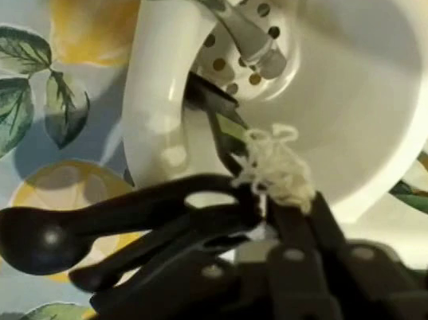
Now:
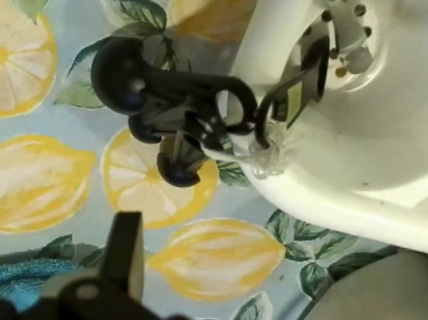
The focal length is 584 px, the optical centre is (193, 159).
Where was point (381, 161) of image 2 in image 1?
[313, 175]
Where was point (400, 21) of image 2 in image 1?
[308, 15]
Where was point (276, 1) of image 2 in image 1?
[157, 22]
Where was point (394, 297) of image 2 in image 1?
hidden
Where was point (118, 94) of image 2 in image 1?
moved
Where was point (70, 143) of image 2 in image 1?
out of view
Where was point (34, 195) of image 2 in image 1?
out of view
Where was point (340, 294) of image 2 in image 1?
hidden
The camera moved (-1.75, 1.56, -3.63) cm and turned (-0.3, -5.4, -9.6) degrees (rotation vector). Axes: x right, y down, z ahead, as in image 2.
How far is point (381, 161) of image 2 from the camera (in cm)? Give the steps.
Match in image 1: (313, 175)
Lens distortion: small
Corrected for the turn = (313, 175) rotated by (0.3, 5.4, 9.6) degrees = (367, 197)
Shift in y = 197 - 161 = 36 px
Pixels from centre = 197 - 159 = 38 px
Depth = (focal length * move down - pixels from centre * move ahead) / shift = (584 * 1.56 - 38 * (-3.63)) / 36 = (911.04 - (-137.94)) / 36 = 1048.98 / 36 = 29.1 cm
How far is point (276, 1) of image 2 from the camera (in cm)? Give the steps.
Match in image 1: (157, 22)
Lens distortion: small
Corrected for the turn = (157, 22) rotated by (0.3, 5.4, 9.6) degrees = (235, 19)
Shift in x = 235 - 276 = -41 px
Pixels from centre = 235 - 193 = 42 px
Depth = (focal length * move right - pixels from centre * move ahead) / shift = (584 * (-1.75) - 42 * (-3.63)) / (-41) = (-1022 - (-152.46)) / (-41) = -869.54 / (-41) = 21.2 cm
